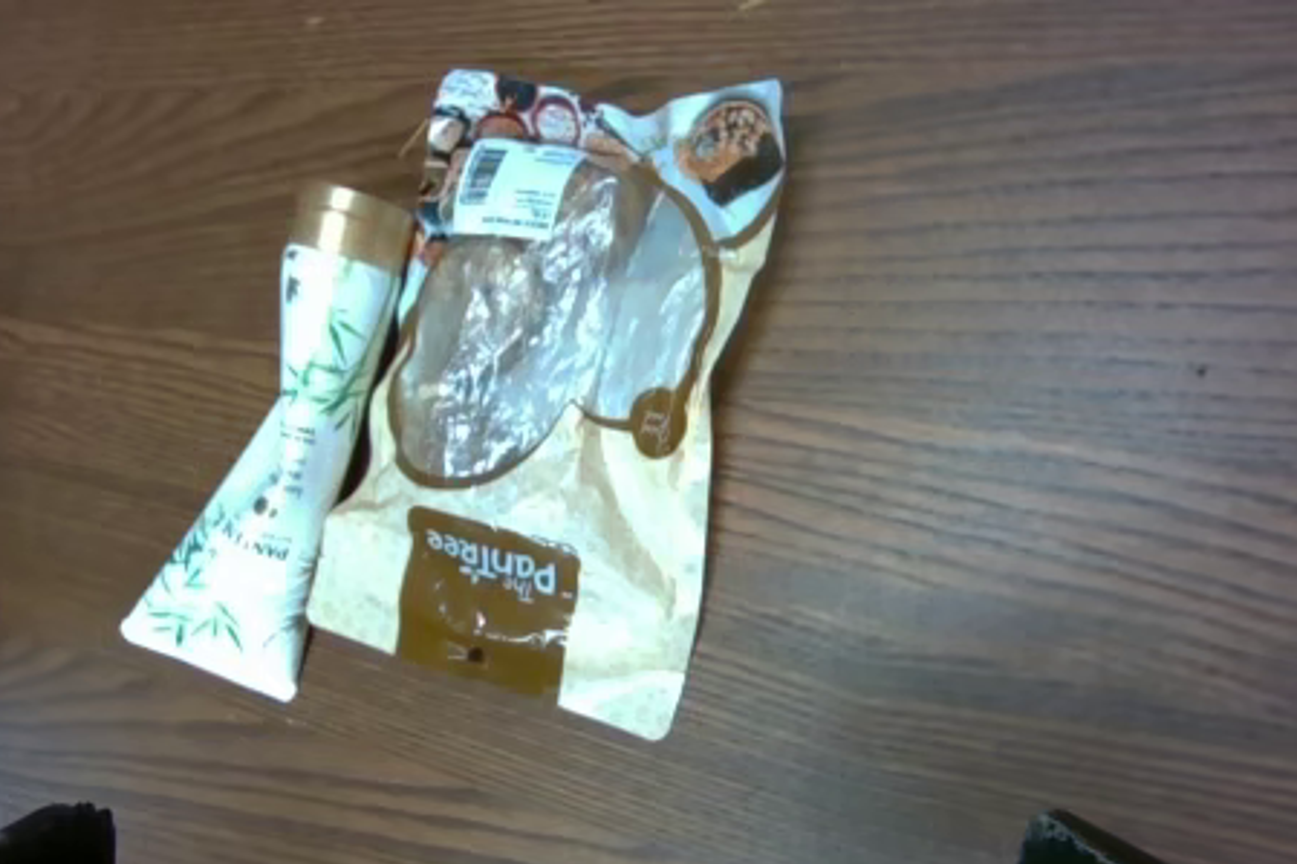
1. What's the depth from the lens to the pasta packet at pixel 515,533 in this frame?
344 mm
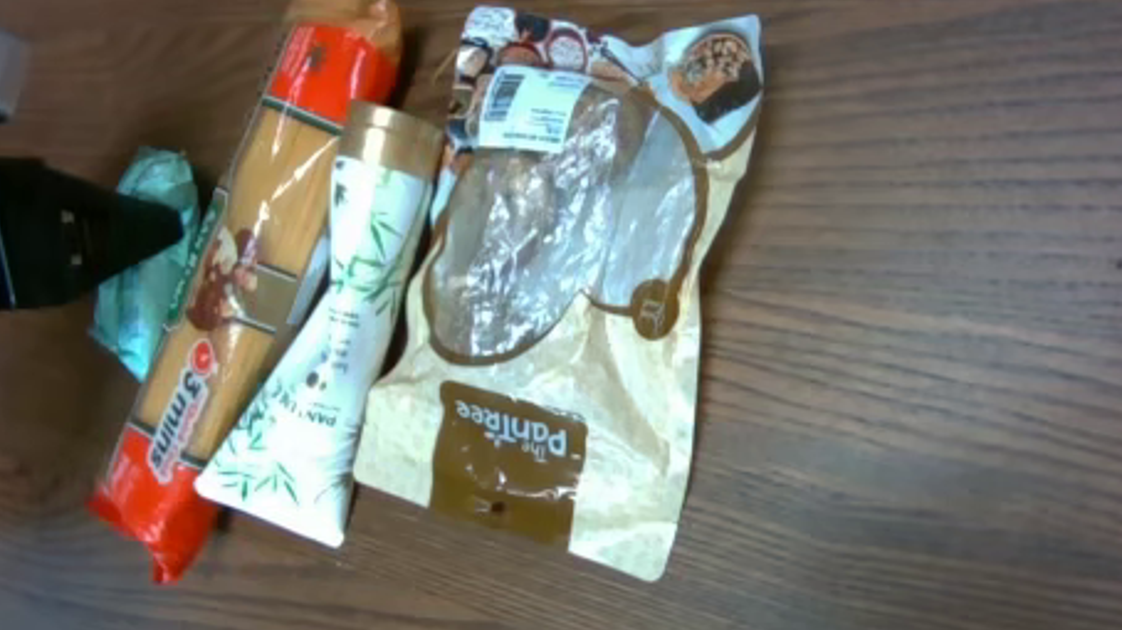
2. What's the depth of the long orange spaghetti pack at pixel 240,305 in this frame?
359 mm
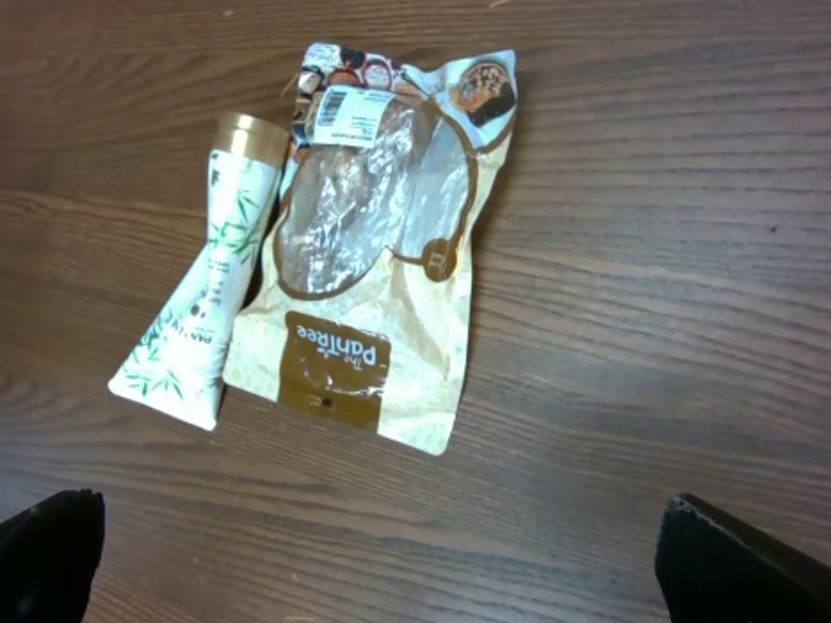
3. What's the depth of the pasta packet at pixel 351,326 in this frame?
344 mm
